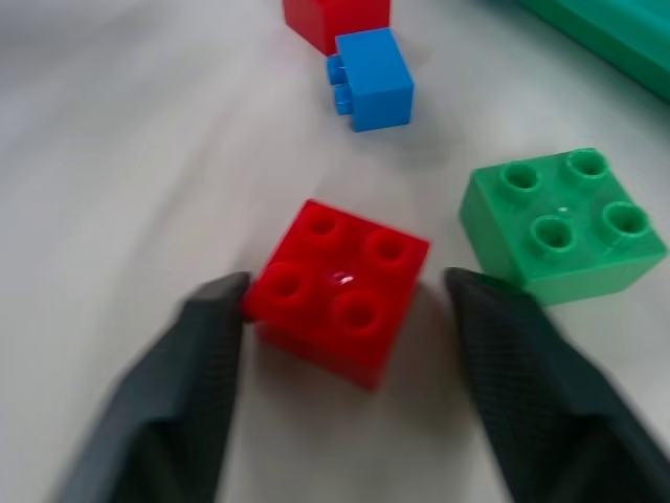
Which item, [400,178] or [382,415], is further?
[400,178]

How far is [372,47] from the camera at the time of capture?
0.133 meters

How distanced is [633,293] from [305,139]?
10.4cm

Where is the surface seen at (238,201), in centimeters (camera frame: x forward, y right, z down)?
(12.8, -2.8, -1.5)

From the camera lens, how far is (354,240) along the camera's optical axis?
0.095 meters

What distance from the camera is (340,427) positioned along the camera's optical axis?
0.298 ft

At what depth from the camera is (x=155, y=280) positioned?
0.116m

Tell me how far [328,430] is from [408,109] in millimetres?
98

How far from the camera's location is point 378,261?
0.090 m

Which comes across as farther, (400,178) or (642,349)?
(400,178)

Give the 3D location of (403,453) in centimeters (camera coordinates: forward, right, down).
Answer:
(8.7, 1.6, 4.3)

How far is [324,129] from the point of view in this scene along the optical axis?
14.2 centimetres

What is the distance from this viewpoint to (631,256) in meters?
0.087

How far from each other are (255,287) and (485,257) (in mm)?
58

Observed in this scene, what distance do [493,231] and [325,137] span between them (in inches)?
2.66

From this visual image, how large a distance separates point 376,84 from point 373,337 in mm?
81

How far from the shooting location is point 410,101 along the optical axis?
13.0 cm

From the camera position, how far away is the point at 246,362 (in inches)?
3.94

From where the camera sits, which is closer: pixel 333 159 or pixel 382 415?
pixel 382 415

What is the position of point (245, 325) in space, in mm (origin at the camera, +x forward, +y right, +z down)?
(105, -21, 19)
